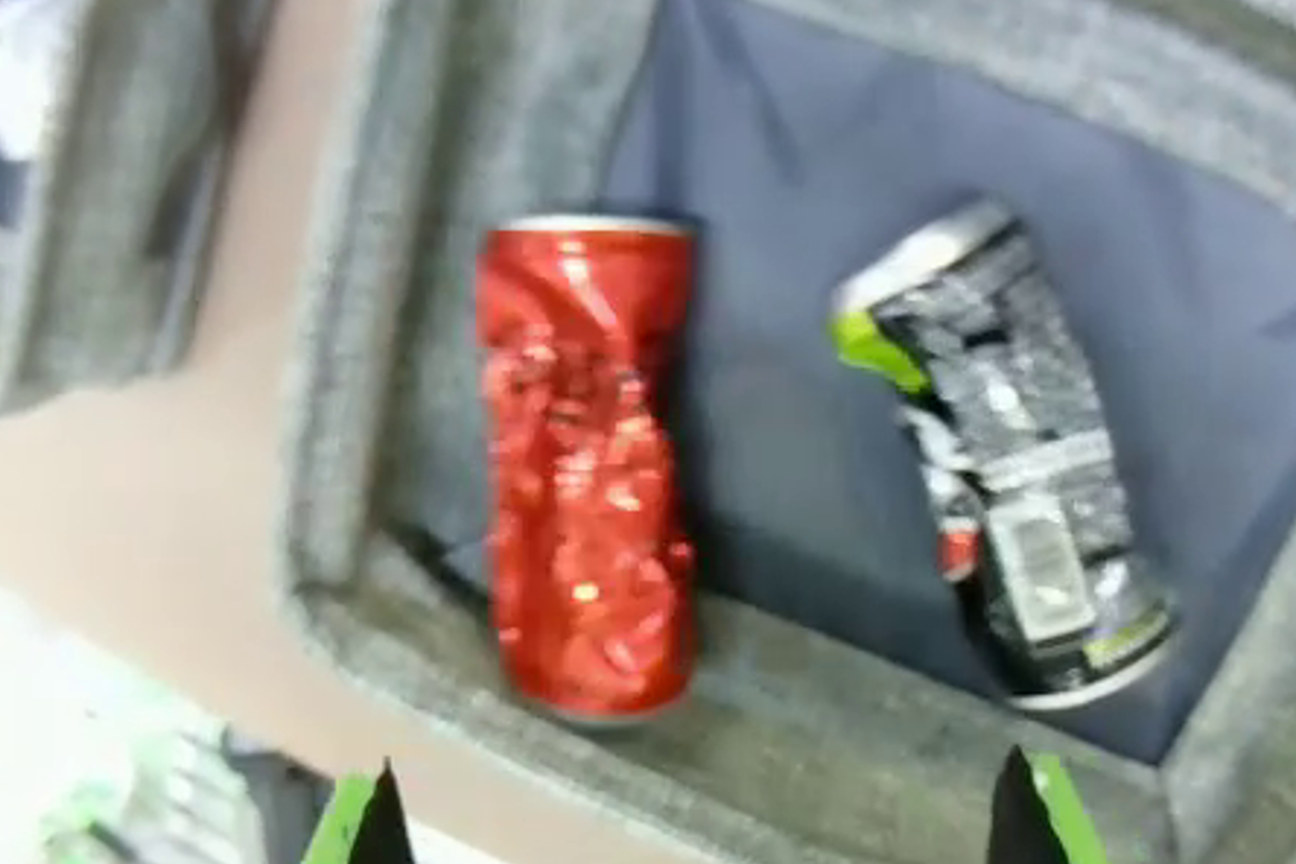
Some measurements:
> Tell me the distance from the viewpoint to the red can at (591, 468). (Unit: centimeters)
25.5 cm
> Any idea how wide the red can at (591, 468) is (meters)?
0.048 m
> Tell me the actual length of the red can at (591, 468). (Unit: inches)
4.8 in
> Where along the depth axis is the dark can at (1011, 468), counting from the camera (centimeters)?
22.9 cm
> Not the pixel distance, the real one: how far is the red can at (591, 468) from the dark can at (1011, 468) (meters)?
0.098 m
